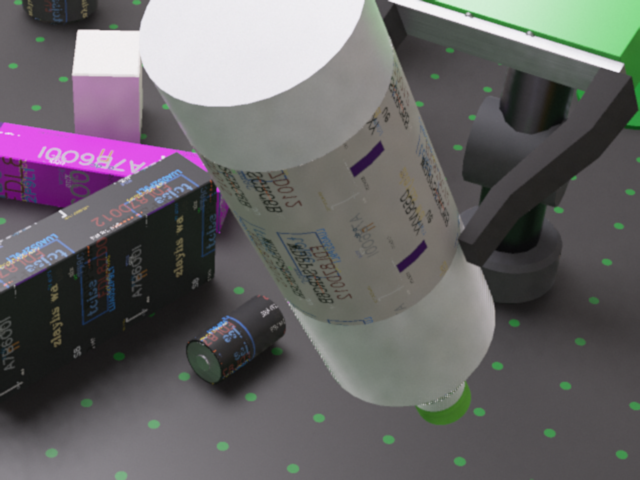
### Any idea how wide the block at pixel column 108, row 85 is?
5.0 centimetres

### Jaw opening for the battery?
3.2 centimetres

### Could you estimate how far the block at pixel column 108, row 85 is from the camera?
110.4 centimetres

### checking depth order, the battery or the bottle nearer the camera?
The bottle

